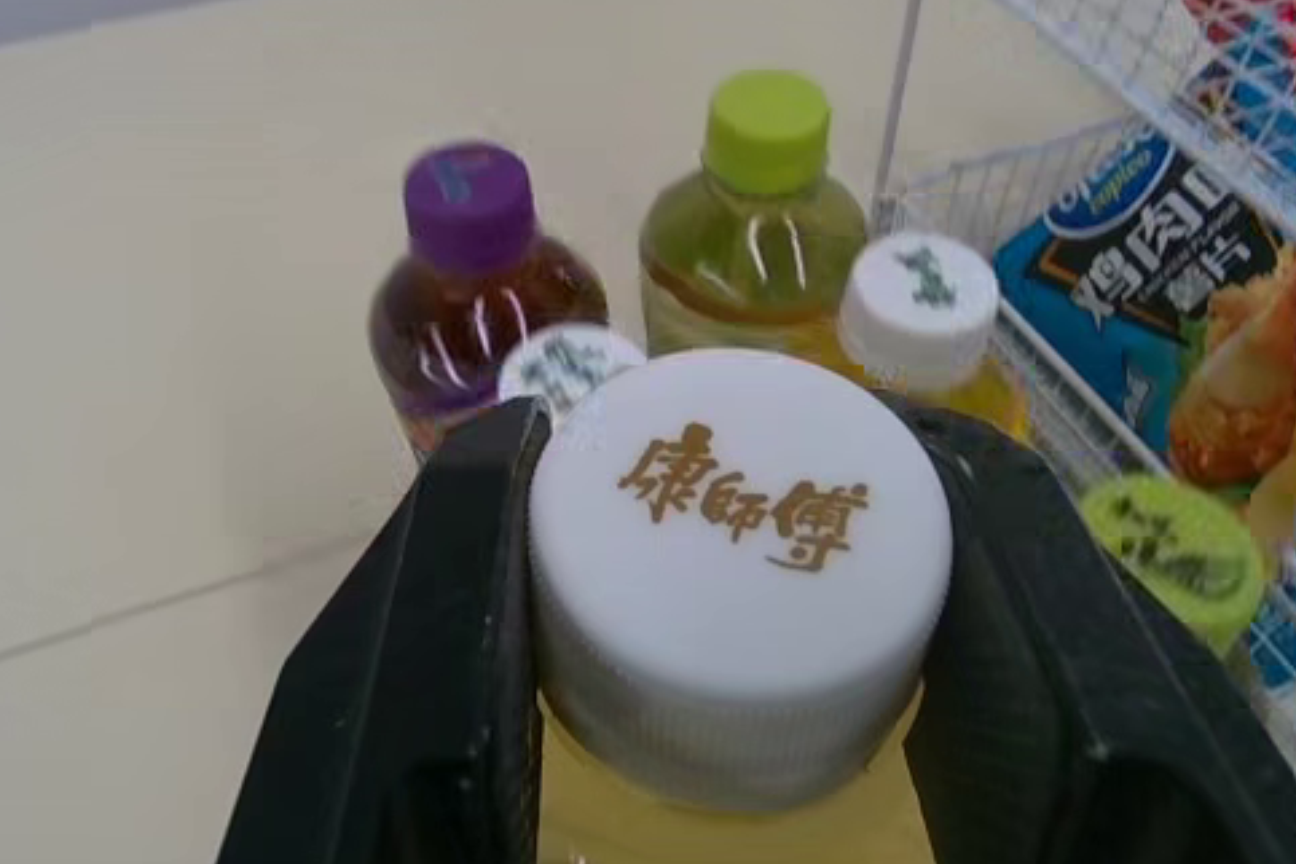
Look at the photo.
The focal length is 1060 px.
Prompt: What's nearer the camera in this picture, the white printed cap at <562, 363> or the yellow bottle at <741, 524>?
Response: The yellow bottle.

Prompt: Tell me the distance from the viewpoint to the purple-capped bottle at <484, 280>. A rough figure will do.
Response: 0.24 m.

